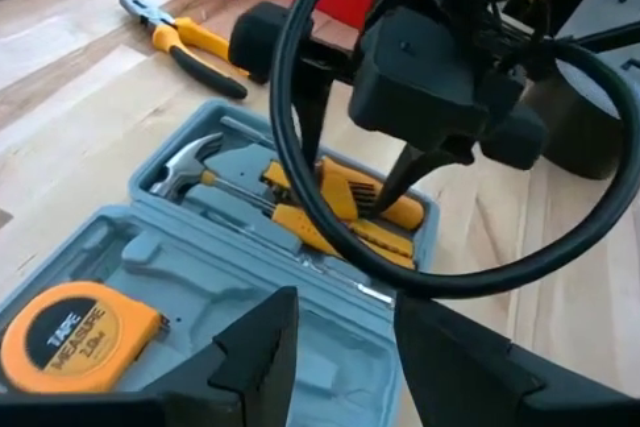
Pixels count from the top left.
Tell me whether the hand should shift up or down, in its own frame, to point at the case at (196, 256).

Down

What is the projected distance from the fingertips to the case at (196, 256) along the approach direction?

13.6 centimetres

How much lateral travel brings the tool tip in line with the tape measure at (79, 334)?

Left: 12.3 centimetres

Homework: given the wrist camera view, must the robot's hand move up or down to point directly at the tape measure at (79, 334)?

Down

